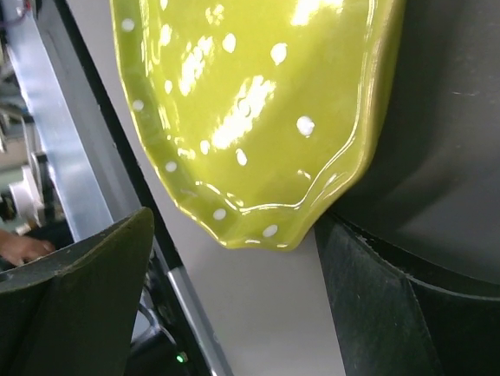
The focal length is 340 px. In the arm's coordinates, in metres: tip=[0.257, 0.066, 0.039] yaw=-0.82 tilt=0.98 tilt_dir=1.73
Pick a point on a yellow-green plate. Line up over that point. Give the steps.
Yellow-green plate: pixel (256, 62)
Spot straight below the gripper: (268, 202)
Offset right in the image ≈ -0.010 m
Offset up in the image ≈ 0.063 m
Image right, in the arm's axes = (cos(yaw), sin(yaw)) = (cos(-0.82), sin(-0.82)) = (0.682, -0.731)
Image up, in the arm's axes = (-sin(yaw), cos(yaw)) = (0.731, 0.682)
Move = offset right × image right + offset up × image up = -0.010 × (0.682, -0.731) + 0.063 × (0.731, 0.682) = (0.039, 0.050) m
Goal = tip + move = (0.257, 0.066) + (0.039, 0.050) = (0.296, 0.116) m
Length of the move = √(0.039² + 0.050²) = 0.063 m
Lined up already (within 0.02 m)? 0.063 ≥ 0.02, so no
